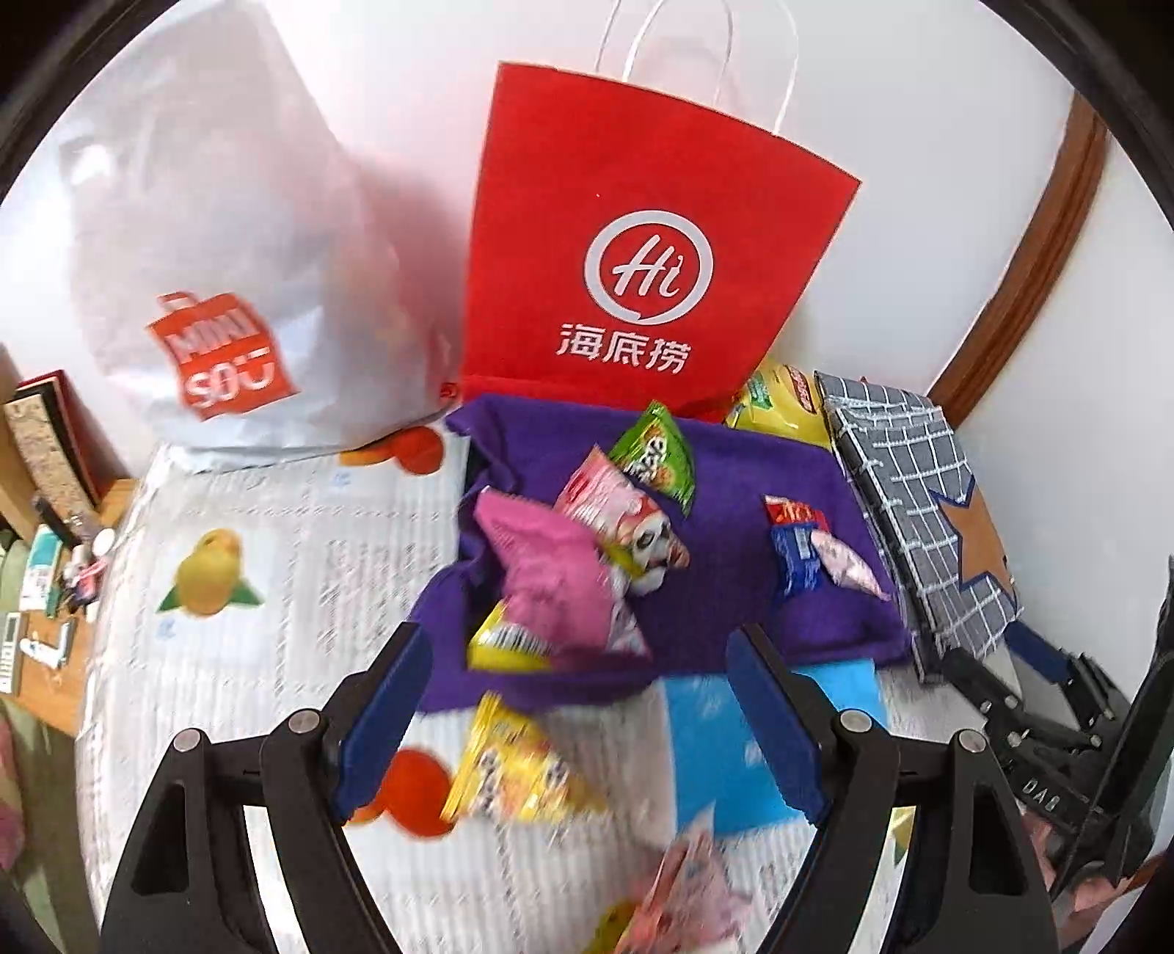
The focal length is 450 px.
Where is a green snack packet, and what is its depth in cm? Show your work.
Position in the image: (654, 455)
Endpoints: (630, 428), (694, 478)
Span in the image = √((694 - 630)² + (478 - 428)²) = 81 px
True span ≈ 5.9 cm
Depth = focal length · true span / span in the image = 450 · 5.9 / 81 = 32.8 cm
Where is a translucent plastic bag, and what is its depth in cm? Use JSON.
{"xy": [234, 282], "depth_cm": 15.7}
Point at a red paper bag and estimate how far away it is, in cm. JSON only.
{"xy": [650, 236], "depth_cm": 23.6}
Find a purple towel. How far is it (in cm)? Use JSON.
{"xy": [527, 445], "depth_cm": 33.7}
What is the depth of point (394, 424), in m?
0.32
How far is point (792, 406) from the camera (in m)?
0.40
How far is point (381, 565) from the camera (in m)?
0.26
